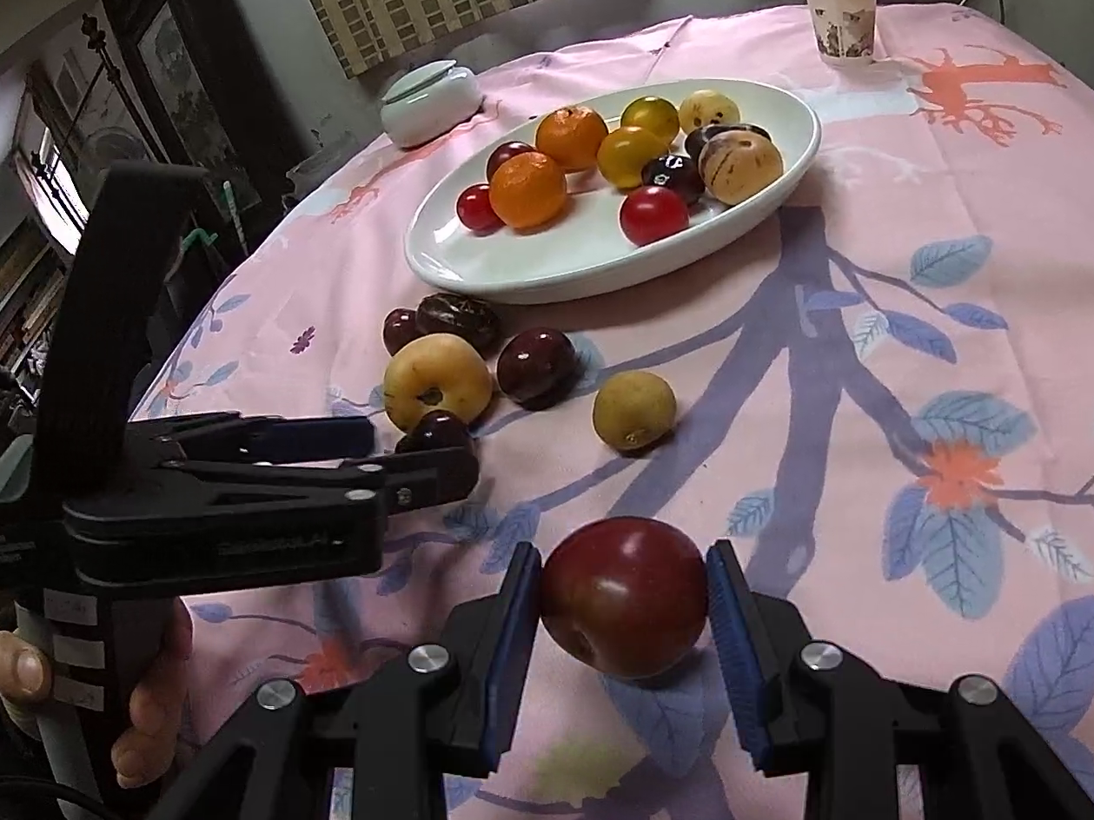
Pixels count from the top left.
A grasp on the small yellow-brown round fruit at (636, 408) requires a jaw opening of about 1.1 inches.
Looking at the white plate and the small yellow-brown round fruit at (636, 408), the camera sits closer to the small yellow-brown round fruit.
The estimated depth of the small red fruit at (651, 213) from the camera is 9.3 inches.
